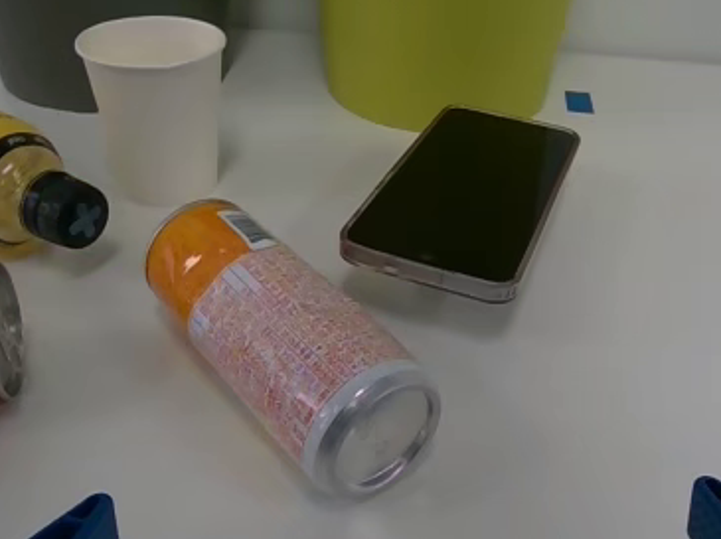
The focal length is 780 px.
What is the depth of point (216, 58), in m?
0.379
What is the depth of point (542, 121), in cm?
53.1
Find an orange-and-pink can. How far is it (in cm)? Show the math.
Position in the image: (289, 340)
Opposite edges: (233, 393), (343, 295)
Size in the image = sqrt((343 - 233)^2 + (393 - 295)^2) = 147 px
True size ≈ 5.3 cm
Depth = focal length * true size / size in the image = 780 * 5.3 / 147 = 28.1 cm
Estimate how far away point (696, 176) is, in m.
0.480
